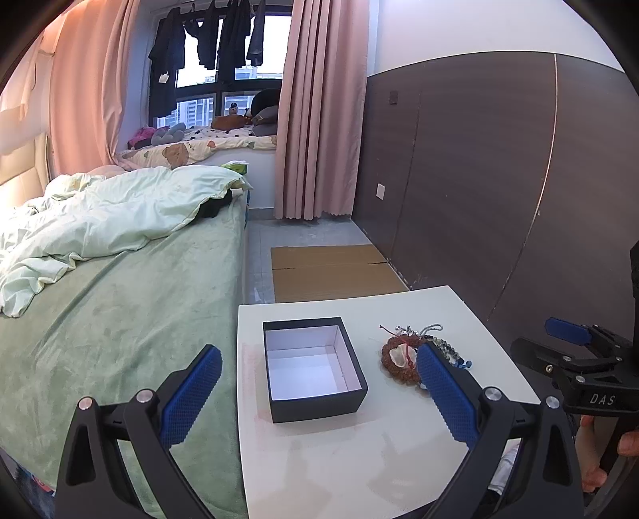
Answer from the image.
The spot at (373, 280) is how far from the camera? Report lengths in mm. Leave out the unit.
1310
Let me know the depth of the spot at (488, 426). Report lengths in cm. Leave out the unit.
4.8
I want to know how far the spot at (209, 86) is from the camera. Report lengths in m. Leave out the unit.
1.853
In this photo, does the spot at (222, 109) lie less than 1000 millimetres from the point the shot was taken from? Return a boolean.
false
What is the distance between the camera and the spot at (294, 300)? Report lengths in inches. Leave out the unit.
44.9
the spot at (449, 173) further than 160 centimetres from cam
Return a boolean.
false
